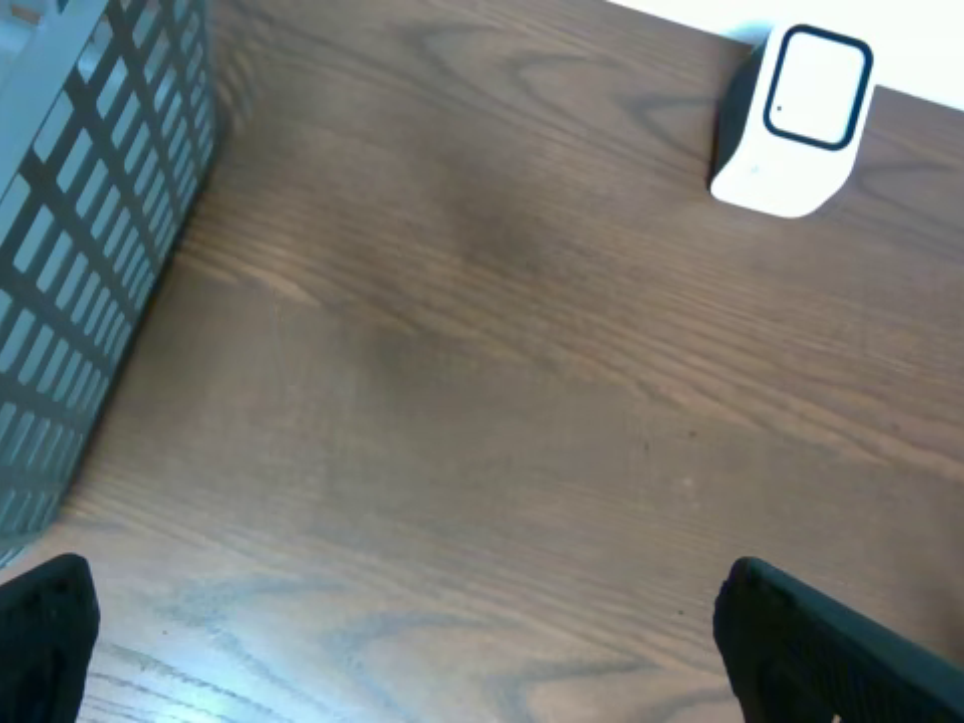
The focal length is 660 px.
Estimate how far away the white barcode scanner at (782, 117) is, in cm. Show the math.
Actual size ≈ 10.1 cm
Endpoints: (724, 101), (857, 138)
Size in the image = √((857 − 724)² + (138 − 101)²) = 138 px
Distance from the camera = focal length × actual size ÷ size in the image = 660 × 10.1 ÷ 138 = 48.3 cm
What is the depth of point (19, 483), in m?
0.322
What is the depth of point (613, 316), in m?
0.501
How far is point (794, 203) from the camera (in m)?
0.518
